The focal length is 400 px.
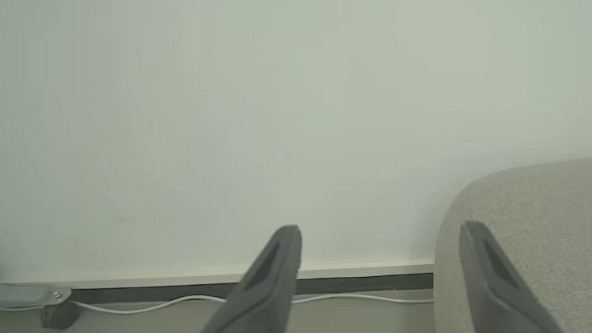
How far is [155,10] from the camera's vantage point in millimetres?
616

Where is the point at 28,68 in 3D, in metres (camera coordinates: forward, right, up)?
(0.705, -0.407, 0.149)

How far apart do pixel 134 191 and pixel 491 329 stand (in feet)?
2.577

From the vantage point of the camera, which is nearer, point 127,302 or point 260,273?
point 260,273

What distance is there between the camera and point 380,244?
2.448 ft

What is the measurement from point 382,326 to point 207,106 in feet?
1.631

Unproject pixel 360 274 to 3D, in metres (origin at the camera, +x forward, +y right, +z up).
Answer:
(0.777, 0.129, -0.216)

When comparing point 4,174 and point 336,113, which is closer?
point 336,113

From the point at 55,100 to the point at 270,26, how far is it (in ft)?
1.256

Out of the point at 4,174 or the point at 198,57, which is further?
the point at 4,174

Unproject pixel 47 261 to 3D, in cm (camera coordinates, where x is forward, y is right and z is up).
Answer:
(93.5, -52.1, -20.5)

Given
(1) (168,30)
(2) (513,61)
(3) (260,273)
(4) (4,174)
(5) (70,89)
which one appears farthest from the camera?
(4) (4,174)

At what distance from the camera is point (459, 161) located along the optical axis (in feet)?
2.054

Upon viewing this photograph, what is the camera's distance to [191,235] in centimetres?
82.1

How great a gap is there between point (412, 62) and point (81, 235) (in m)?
0.729

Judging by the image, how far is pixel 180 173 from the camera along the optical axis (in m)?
0.750

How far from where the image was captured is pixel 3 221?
89.3 centimetres

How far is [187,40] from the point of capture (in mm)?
627

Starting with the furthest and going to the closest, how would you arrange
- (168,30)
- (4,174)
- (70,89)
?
1. (4,174)
2. (70,89)
3. (168,30)

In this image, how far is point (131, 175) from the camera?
77.2cm

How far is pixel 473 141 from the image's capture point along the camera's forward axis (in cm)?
60.3

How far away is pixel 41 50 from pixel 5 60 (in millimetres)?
68

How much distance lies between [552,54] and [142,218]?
2.506ft
